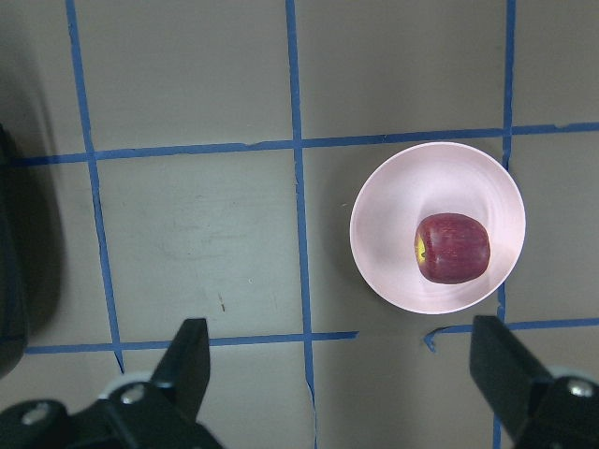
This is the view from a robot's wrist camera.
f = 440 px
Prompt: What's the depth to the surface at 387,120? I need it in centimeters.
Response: About 50 cm

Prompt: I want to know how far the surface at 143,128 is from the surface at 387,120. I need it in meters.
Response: About 0.28 m

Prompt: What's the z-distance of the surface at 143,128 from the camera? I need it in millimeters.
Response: About 498 mm

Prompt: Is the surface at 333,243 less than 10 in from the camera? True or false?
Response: False

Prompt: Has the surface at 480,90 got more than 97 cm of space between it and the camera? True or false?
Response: False

